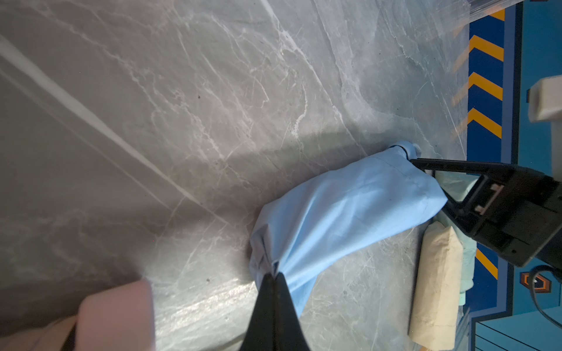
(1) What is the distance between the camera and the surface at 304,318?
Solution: approximately 174 millimetres
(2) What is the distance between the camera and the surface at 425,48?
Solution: approximately 307 millimetres
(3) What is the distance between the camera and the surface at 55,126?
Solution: approximately 84 millimetres
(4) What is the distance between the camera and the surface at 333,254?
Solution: approximately 125 millimetres
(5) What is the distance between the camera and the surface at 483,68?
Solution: approximately 477 millimetres
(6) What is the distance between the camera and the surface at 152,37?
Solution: approximately 103 millimetres
